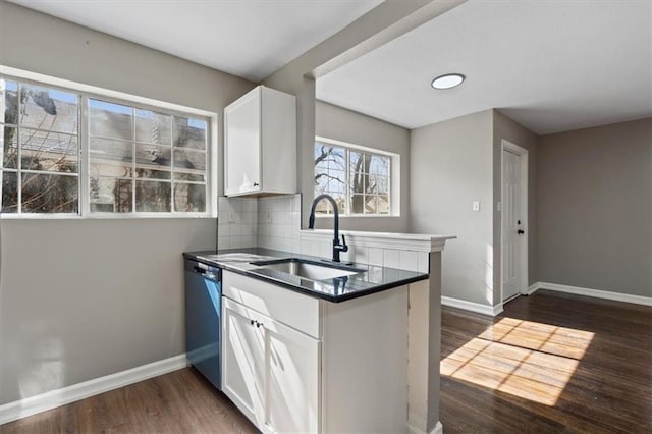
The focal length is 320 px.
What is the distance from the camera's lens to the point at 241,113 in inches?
96.4

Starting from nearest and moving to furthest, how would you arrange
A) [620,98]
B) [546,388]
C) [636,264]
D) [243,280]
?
[243,280] → [546,388] → [620,98] → [636,264]

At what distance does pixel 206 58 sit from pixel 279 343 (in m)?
2.18

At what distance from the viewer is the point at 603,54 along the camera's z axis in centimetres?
250

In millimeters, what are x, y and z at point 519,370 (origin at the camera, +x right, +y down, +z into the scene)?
(1427, 1134, 2377)

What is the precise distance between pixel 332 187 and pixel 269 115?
168 centimetres

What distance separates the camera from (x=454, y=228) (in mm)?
4086

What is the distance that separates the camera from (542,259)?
5000mm

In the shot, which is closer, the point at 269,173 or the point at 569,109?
the point at 269,173

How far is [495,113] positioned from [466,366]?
9.20 ft

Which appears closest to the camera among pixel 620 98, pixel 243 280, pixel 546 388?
pixel 243 280

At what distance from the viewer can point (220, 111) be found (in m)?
2.69

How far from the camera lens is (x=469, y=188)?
3900mm

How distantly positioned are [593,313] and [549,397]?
95.6 inches

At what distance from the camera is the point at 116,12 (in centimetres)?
193

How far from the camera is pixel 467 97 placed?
132 inches

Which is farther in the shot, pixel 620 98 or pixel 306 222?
pixel 620 98

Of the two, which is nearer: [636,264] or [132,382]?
[132,382]

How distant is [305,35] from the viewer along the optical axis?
2.16 meters

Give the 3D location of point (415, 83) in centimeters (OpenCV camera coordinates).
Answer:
(84, -126, 302)

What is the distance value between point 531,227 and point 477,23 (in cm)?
368

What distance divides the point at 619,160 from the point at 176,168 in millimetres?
5421

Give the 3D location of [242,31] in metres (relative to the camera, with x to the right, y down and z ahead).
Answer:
(-0.55, -1.23, 2.12)
